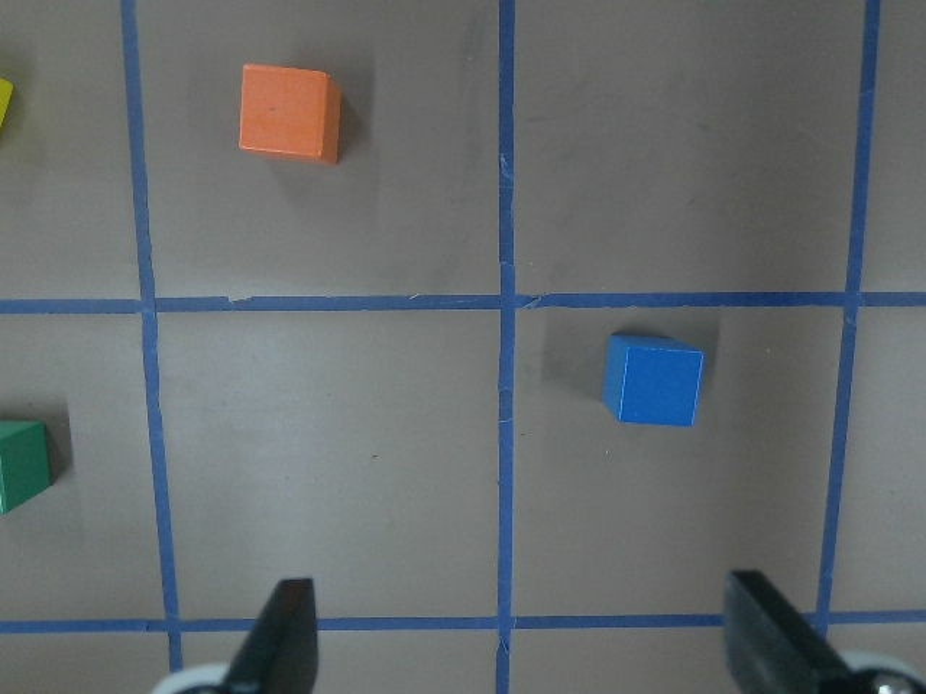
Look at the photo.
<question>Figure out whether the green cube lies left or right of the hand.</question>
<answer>Left, that's it.</answer>
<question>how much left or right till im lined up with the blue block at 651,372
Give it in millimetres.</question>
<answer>Maybe 104mm right.</answer>
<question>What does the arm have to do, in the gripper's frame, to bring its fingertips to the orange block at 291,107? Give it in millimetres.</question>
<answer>115mm left, 176mm up and 248mm forward from the fingertips.</answer>
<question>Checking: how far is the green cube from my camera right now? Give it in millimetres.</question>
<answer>I'd say 449mm.</answer>
